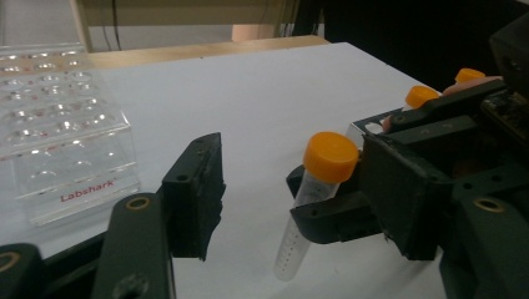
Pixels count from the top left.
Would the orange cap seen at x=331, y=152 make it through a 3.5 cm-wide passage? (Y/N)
Y.
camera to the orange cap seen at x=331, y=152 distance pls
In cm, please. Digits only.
10.9
